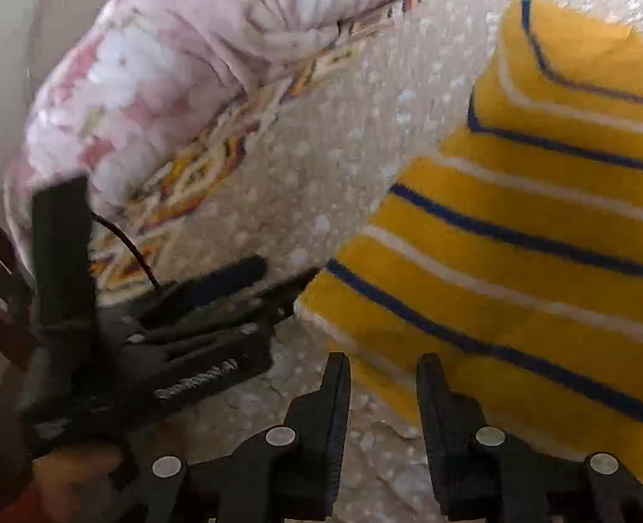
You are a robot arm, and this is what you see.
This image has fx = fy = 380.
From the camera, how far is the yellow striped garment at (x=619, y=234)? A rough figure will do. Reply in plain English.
106 mm or so.

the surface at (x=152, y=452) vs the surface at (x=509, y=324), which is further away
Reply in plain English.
It's the surface at (x=152, y=452).

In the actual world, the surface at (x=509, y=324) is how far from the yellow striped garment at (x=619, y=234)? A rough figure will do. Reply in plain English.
Somewhere around 55 mm.

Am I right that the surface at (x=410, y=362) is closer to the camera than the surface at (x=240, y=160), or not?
Yes.

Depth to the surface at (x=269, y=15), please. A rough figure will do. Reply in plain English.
That's 431 mm.

